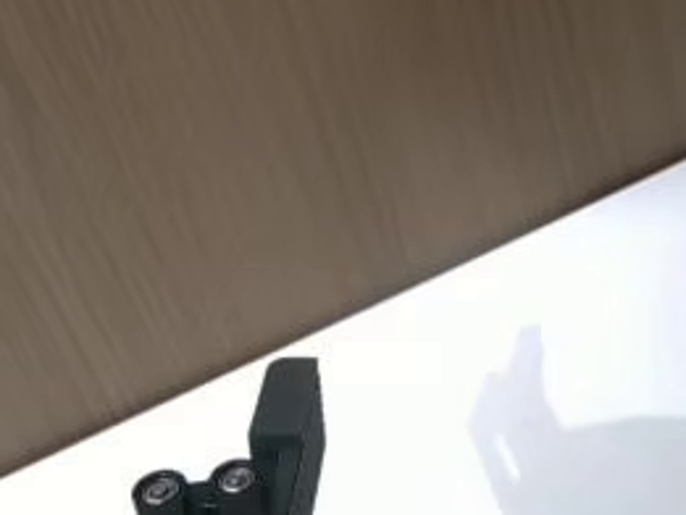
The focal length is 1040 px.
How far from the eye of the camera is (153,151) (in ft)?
1.194

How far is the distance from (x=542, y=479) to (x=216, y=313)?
0.144 m

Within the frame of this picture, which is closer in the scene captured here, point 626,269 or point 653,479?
point 653,479

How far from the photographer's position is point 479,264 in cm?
42.3

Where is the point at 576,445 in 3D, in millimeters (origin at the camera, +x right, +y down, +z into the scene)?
(75, 60, 328)

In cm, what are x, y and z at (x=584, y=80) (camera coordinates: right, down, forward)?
(9.8, -7.2, 40.9)

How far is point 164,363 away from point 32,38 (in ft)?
0.434

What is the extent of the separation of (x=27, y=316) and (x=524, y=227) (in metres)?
0.194

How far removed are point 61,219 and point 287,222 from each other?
0.079 metres

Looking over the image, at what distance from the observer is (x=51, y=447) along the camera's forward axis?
405mm

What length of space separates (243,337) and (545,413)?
127 mm

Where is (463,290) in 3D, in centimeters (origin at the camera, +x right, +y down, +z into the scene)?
(4.8, 1.3, 41.1)

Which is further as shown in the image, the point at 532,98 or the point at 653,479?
the point at 532,98

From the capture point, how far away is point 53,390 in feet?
1.292

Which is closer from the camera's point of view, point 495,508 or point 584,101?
point 495,508

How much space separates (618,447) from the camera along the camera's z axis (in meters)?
0.321

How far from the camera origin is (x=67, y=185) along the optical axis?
0.360 metres

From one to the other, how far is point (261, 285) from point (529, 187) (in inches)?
4.57

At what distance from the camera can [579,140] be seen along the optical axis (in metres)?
0.422

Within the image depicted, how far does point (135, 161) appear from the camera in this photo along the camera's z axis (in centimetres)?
36.4

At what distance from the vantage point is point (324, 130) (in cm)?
38.2
